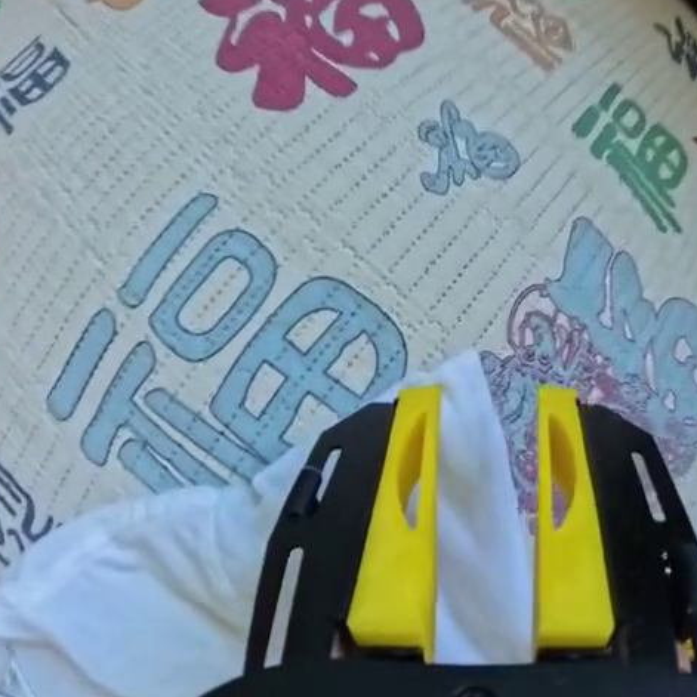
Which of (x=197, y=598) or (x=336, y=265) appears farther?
(x=336, y=265)

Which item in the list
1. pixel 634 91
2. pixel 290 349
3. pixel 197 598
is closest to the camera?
pixel 197 598

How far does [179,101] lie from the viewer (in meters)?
0.203

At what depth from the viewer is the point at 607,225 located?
22.5 cm

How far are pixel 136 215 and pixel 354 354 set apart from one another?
0.427ft

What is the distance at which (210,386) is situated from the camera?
19.5 centimetres

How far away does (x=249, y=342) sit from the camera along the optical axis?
198mm

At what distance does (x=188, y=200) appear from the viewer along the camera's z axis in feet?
0.656

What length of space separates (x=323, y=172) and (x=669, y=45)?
36.0 cm

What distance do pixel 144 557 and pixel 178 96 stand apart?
8.64 inches

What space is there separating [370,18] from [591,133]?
16.6cm

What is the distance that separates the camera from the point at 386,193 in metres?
0.211

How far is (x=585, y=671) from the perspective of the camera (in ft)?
0.129

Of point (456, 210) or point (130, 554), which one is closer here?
point (130, 554)

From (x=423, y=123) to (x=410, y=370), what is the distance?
0.139 m

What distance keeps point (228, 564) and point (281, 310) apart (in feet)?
0.371

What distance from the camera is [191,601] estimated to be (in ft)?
0.503

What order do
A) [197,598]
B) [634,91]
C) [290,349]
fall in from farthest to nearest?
[634,91] → [290,349] → [197,598]

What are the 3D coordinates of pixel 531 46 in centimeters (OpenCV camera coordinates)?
(11.0, -21.9, 23.2)

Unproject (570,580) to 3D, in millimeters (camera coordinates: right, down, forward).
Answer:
(36, 41, 57)

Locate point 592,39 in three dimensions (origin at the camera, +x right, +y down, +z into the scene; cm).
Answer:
(16.9, -25.5, 24.0)

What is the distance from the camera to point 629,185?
0.231 m

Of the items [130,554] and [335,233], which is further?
[335,233]
